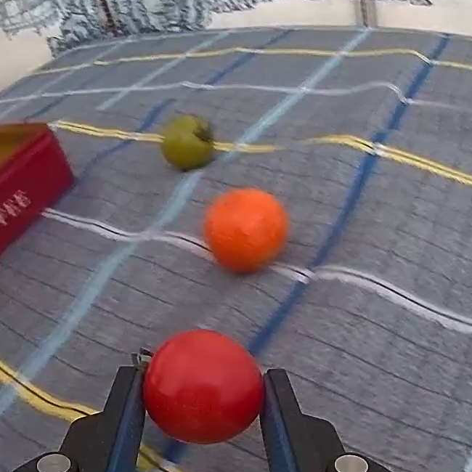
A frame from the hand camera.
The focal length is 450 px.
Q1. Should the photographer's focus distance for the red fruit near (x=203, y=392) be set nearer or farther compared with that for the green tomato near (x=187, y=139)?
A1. Nearer.

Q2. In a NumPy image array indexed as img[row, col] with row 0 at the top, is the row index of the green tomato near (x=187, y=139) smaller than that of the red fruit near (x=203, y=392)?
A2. Yes.

